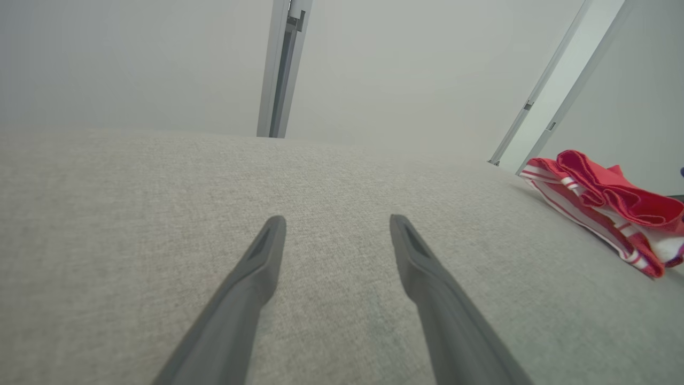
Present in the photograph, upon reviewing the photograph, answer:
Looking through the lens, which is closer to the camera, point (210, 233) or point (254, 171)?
point (210, 233)

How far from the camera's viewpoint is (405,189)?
9.77 inches

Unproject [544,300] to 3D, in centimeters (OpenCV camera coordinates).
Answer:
(12.8, 7.2, 16.1)

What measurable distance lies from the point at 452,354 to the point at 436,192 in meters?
0.220

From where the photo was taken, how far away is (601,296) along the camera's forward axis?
18.5cm

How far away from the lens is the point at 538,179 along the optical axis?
0.339m

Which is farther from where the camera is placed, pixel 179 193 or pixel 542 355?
pixel 179 193

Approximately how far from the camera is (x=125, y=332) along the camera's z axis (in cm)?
8.6

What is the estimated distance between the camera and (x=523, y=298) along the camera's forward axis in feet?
0.511

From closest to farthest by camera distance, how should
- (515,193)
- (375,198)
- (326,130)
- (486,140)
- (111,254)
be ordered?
(111,254) < (375,198) < (515,193) < (326,130) < (486,140)

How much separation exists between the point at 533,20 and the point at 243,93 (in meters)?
0.830

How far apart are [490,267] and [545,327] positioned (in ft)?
0.143

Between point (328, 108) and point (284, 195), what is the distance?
19.10 inches

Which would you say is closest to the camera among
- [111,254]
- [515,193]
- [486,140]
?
[111,254]

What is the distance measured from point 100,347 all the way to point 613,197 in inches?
16.80

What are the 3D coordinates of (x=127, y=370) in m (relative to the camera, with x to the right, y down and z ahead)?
(-0.066, 0.057, 0.077)

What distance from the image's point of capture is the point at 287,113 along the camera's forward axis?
58.3 centimetres

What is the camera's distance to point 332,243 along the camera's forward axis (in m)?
0.152

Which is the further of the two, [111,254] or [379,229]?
[379,229]

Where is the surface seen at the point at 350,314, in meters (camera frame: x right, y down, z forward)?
(0.004, 0.057, 0.115)

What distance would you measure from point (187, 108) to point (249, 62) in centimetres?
14.1

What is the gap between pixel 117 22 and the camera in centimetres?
35.9

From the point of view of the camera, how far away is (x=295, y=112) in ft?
1.949
